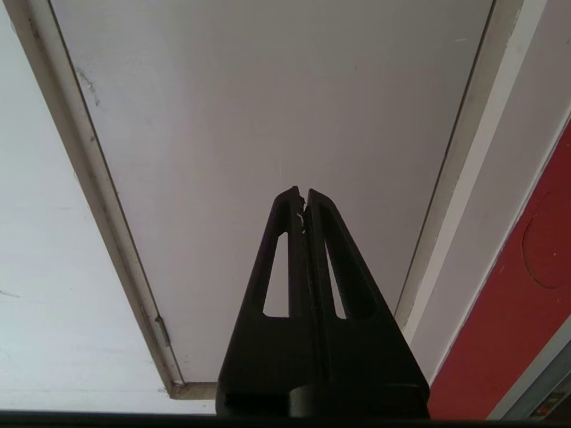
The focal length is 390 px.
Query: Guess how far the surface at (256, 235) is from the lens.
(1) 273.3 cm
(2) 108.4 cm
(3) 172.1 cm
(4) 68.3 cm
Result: 4
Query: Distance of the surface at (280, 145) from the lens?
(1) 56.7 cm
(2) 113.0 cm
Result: 1
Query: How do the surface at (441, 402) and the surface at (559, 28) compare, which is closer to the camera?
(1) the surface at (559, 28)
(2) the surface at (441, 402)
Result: 1
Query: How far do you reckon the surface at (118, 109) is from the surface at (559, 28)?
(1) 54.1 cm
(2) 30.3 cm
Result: 1
